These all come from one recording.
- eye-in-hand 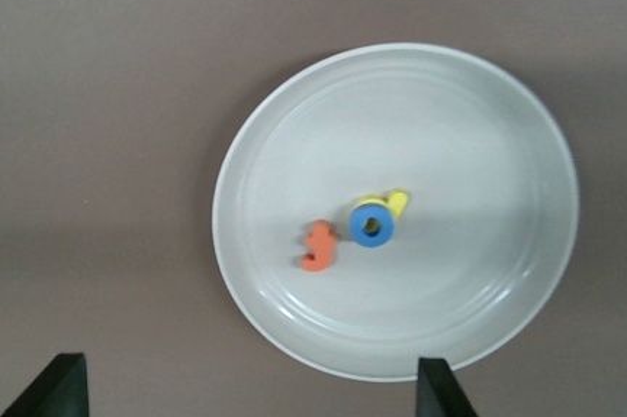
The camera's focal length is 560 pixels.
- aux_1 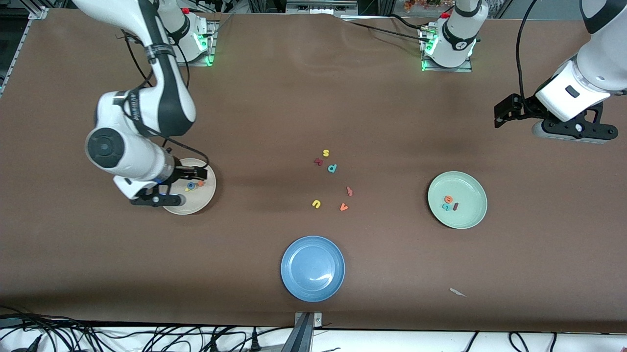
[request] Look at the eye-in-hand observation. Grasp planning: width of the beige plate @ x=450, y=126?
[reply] 197 millimeters
